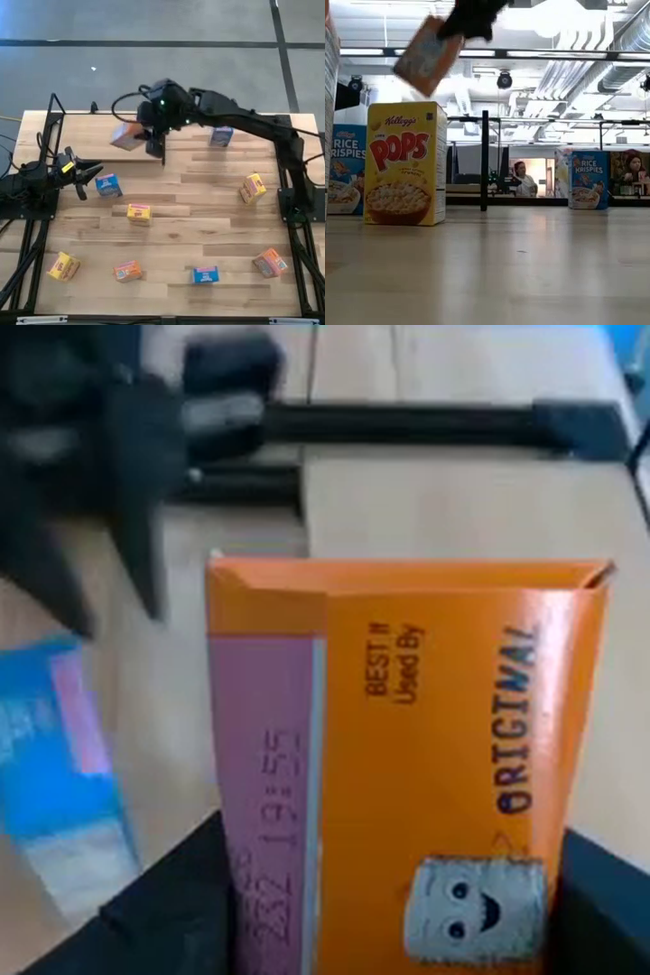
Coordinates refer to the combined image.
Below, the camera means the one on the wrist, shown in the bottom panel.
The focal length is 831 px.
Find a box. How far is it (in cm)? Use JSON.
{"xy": [410, 856], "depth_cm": 7.6}
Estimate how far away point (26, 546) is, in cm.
26.8
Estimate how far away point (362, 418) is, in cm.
54.5
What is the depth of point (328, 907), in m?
0.077
